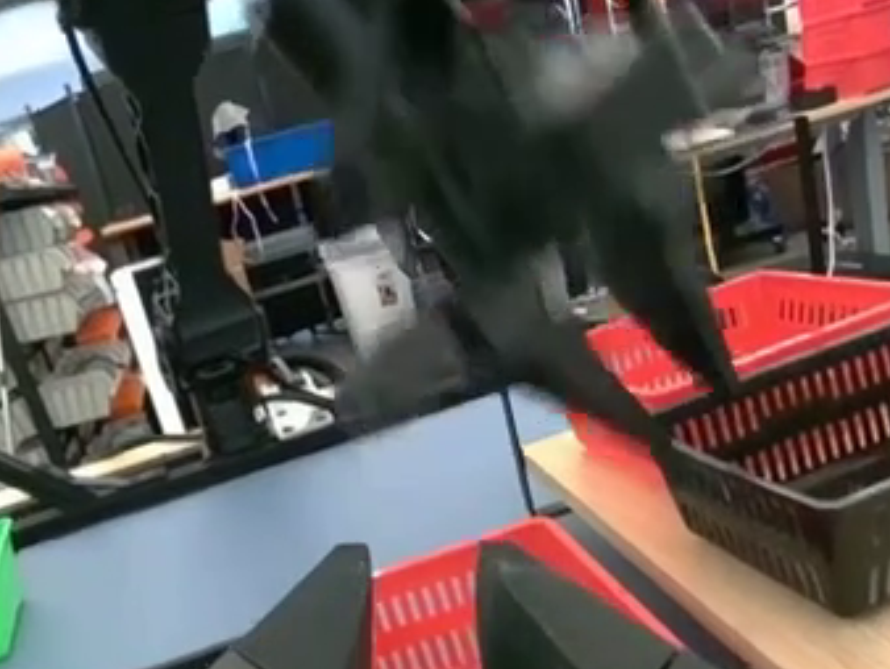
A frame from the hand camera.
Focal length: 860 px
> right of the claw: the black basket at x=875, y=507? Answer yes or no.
Yes.
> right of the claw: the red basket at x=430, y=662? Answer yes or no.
Yes.
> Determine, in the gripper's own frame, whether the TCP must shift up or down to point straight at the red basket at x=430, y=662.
Down.
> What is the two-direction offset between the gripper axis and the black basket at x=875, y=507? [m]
Right by 0.153 m, down by 0.057 m.
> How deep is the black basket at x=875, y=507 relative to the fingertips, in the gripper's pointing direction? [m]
0.138 m.
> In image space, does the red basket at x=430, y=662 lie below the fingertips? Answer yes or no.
Yes.
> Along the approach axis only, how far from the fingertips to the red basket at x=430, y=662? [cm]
22.0 cm.
